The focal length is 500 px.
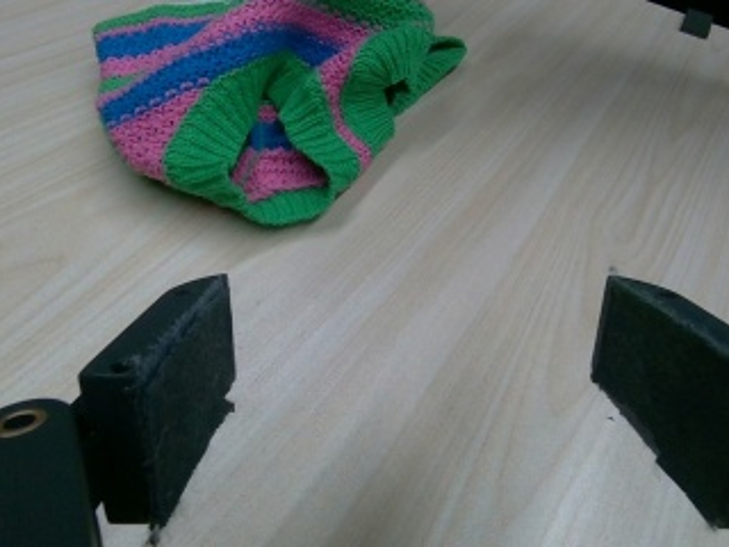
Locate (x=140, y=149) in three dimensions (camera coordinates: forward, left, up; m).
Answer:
(0.178, 0.080, 0.045)

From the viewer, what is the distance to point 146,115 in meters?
0.181

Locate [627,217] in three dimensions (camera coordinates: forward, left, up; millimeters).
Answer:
(225, -121, 26)

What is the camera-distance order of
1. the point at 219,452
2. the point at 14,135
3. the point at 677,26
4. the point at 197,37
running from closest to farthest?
1. the point at 219,452
2. the point at 197,37
3. the point at 14,135
4. the point at 677,26

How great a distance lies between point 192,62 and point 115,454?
16.0cm

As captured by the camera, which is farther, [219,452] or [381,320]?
[381,320]

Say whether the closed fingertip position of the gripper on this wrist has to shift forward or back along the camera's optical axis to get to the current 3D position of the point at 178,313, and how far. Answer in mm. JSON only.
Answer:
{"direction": "back", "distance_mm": 35}

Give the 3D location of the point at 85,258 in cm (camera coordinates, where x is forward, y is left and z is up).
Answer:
(17.7, 9.9, 0.5)

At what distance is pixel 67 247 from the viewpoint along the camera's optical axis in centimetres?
17.9

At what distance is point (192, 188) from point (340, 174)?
5.7cm

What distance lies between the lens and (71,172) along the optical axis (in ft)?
0.666

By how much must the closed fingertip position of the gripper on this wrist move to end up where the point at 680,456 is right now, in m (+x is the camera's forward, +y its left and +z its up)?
(-0.038, -0.038, -0.021)

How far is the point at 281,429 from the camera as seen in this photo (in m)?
0.147

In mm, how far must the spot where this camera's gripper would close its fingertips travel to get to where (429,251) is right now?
87

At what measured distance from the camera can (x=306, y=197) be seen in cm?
20.2

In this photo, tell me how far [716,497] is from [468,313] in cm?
11.4

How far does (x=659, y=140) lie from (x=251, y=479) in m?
0.269

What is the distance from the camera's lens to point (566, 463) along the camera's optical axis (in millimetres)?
149

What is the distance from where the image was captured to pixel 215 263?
18.2 centimetres

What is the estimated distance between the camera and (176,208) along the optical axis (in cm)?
19.7

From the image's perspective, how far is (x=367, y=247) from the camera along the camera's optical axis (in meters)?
0.196

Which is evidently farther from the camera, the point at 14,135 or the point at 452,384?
the point at 14,135

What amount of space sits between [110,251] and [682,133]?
0.976ft

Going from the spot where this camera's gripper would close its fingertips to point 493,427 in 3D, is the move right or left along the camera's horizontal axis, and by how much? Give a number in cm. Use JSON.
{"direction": "right", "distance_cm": 2.9}

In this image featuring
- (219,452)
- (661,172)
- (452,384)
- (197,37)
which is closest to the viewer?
(219,452)

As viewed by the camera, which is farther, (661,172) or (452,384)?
(661,172)

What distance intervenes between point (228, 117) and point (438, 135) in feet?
0.349
